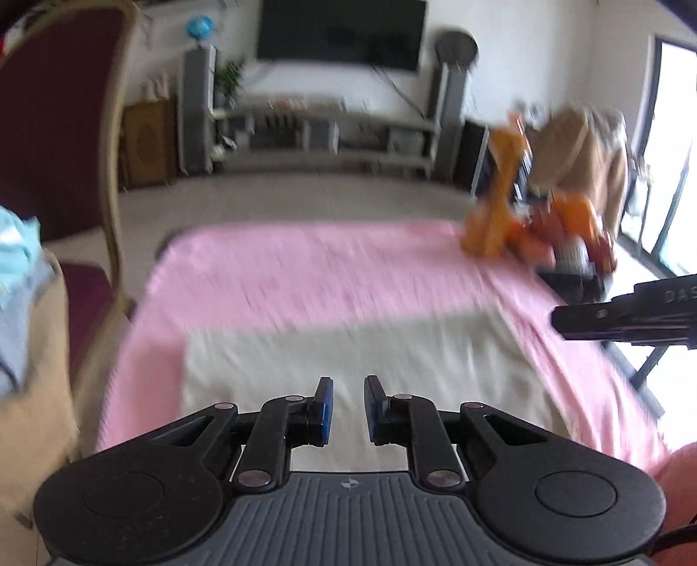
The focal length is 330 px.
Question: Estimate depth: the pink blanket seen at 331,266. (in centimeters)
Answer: 51.8 cm.

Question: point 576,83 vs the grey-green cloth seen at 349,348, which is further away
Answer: Point 576,83.

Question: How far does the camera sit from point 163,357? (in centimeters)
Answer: 32.8 cm.

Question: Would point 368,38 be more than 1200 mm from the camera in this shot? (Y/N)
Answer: Y.

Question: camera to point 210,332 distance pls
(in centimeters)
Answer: 36.4 cm.

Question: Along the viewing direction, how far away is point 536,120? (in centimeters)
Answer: 227.8 cm.

